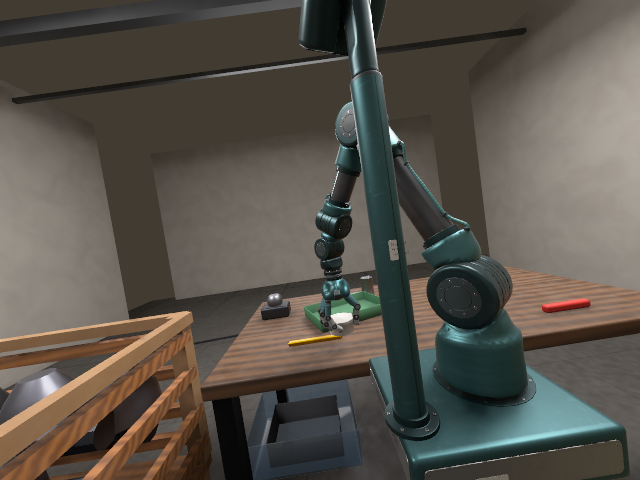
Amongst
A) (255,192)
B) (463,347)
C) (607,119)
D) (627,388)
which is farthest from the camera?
(255,192)

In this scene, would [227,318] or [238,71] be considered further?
[227,318]

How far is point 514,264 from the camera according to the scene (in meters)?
3.772

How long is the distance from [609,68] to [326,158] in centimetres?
428.2

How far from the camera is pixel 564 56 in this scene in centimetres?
266.4

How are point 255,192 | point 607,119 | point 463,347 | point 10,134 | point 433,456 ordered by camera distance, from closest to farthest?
1. point 433,456
2. point 463,347
3. point 607,119
4. point 10,134
5. point 255,192

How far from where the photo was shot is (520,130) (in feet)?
10.921

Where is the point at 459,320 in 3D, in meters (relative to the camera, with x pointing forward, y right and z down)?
(0.456, 0.262, 0.151)

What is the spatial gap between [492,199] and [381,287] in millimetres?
4625

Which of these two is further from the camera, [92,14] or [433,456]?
[92,14]

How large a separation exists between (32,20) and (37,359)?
265.7 cm

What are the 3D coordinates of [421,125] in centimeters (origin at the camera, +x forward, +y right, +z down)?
(571.0, 239.0, -269.7)

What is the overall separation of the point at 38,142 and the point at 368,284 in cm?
461.6

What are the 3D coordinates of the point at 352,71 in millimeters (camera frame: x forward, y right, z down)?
(387, 52, -269)

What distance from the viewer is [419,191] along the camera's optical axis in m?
0.520

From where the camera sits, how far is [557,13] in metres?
2.670

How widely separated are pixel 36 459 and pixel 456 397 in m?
0.875

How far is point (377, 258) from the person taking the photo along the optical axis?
15.53 inches

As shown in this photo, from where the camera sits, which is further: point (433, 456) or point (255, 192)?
point (255, 192)

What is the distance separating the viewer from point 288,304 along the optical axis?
124.1cm

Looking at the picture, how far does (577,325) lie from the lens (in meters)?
0.749

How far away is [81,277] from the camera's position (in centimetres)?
347.4

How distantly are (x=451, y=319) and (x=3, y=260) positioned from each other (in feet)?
14.101
